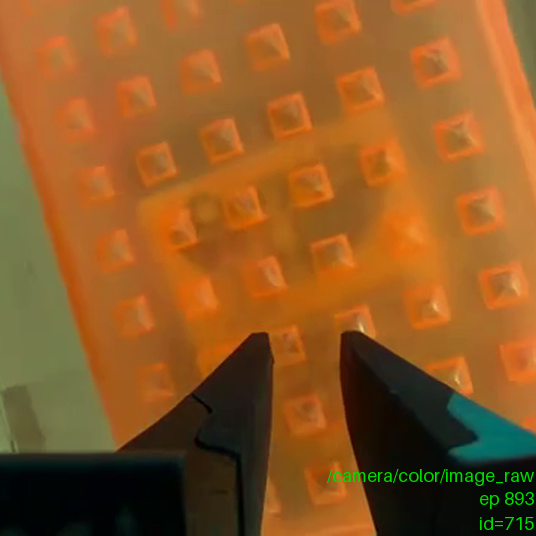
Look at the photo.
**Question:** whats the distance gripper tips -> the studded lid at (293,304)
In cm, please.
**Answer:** approx. 1.6 cm

